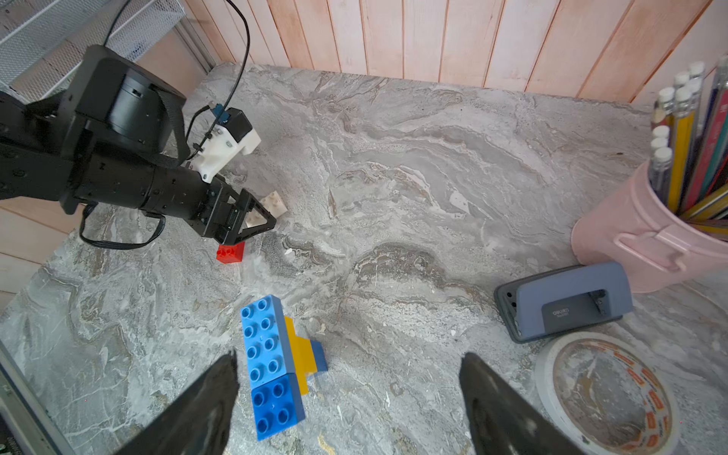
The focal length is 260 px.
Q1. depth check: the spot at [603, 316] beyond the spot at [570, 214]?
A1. no

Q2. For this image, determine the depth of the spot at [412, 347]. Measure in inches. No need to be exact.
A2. 12 in

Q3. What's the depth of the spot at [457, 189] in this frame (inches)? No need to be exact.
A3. 15 in

